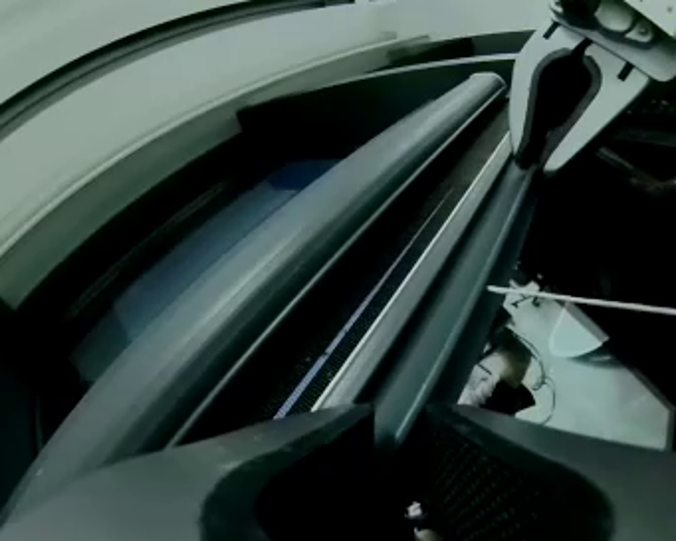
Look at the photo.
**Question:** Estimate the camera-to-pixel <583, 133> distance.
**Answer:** 140 millimeters

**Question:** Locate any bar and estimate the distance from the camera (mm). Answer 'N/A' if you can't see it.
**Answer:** <458, 260>, 138 millimeters

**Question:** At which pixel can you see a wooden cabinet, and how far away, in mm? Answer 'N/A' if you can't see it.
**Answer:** N/A

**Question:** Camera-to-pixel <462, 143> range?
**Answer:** 235 millimeters

